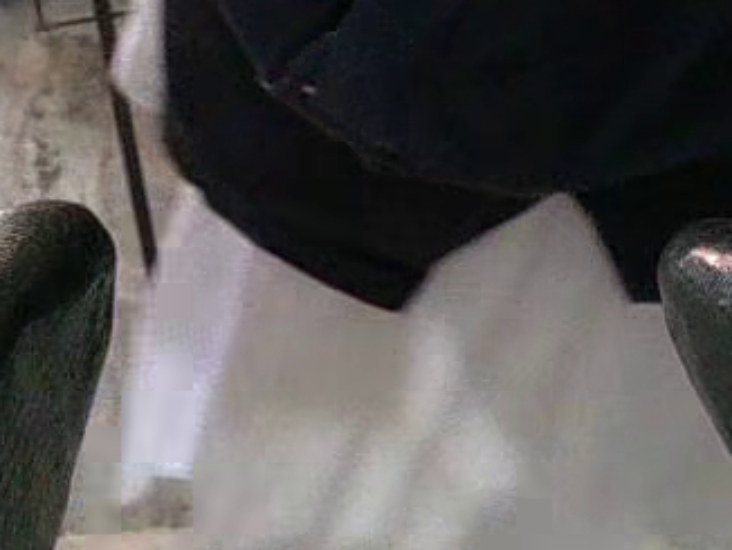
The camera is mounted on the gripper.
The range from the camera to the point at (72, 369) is 9 cm.
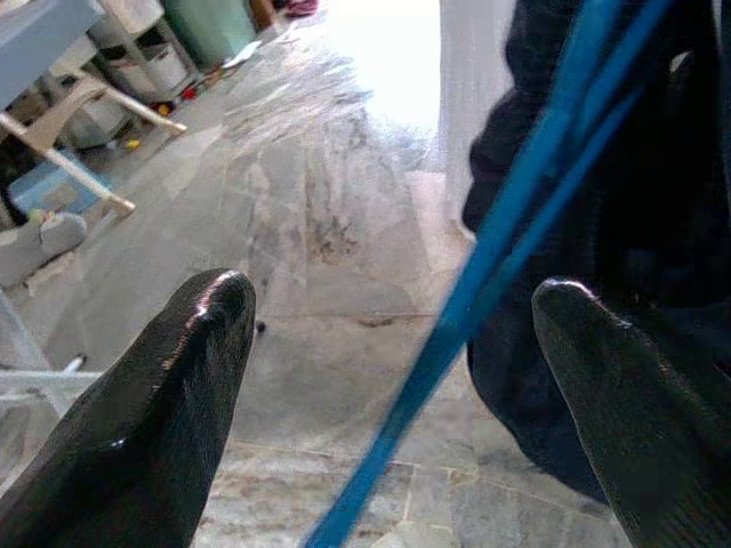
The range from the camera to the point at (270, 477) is 88 cm.
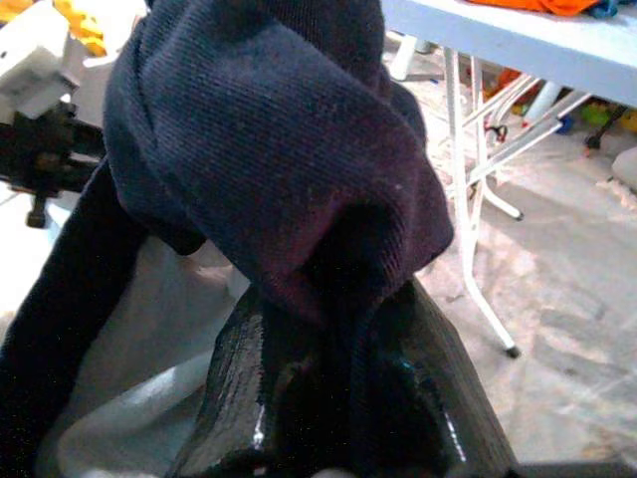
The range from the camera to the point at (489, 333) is 103 cm.
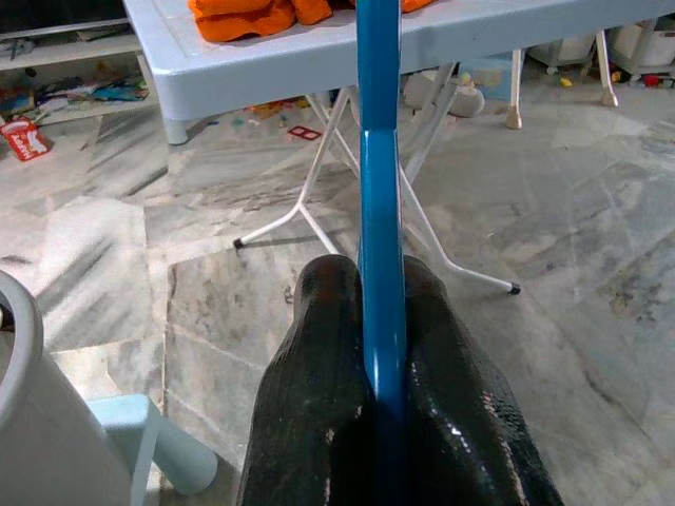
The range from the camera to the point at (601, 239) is 124 cm.
